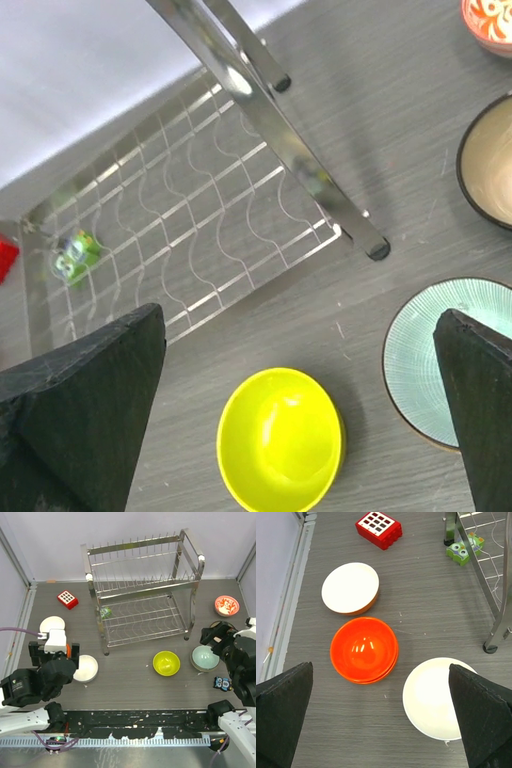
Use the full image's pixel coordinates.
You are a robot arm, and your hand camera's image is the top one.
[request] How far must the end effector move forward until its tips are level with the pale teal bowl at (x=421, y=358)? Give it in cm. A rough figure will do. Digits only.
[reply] 8
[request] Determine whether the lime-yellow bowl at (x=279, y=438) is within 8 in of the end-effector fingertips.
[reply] no
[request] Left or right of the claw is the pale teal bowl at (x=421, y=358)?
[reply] right
